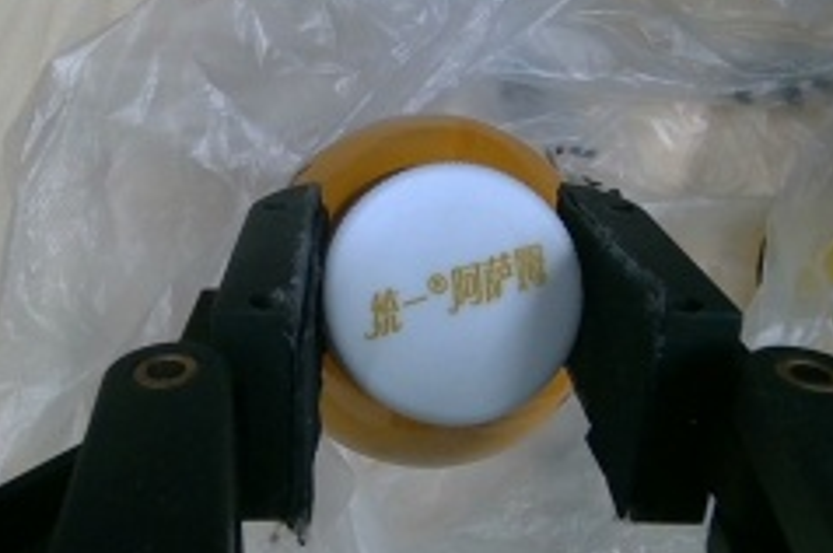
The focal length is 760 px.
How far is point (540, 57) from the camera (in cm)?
23.1
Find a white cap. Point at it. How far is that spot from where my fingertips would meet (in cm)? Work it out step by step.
Where the fingertips would meet: pixel (439, 250), depth ≈ 11.4 cm
White cap: pixel (453, 267), depth ≈ 9.0 cm
Ahead = object depth − fingertip depth = 9.0 − 11.4 = -2.4 cm
Right of the fingertips ≈ 0.0 cm
Down from the fingertips ≈ 0.1 cm
Total distance = √(ahead² + right² + down²) = √((-2.4)² + 0.0² + 0.1²) = 2.4 cm
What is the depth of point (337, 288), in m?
0.090
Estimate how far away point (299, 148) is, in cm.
21.8
